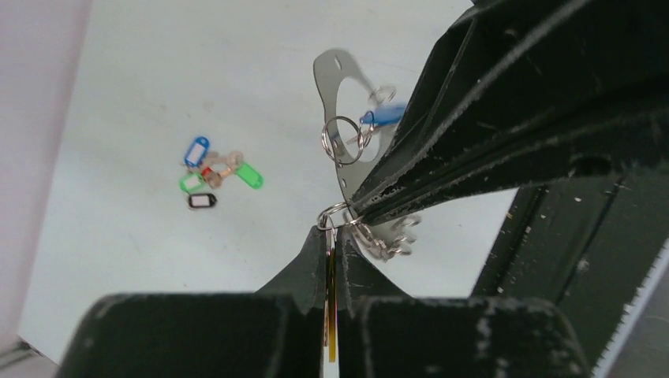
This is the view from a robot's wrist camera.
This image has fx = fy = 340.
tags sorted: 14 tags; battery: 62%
Query: closest to cam between the surface at <419, 24> and the surface at <125, 118>?
Result: the surface at <419, 24>
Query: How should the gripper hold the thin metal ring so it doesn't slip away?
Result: Pinch it firmly between the fingertips.
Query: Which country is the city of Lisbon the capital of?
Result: Lisbon is the capital of Portugal.
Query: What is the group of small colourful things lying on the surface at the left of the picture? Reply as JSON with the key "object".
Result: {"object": "key tags"}
Query: Let me know the depth of the pale green table at <143, 71>. Measure in cm. A rough figure will do.
Result: about 53 cm
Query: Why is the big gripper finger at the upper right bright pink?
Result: It isn't pink; it's black.
Query: Find the distance between the surface at <495, 210> and the camera. Measure in cm. A rough figure will do.
Result: about 39 cm
Query: Depth to the surface at <161, 207>, please. Measure in cm. A rough figure will do.
Result: about 53 cm
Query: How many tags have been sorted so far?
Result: So far, 14 tags have been sorted.
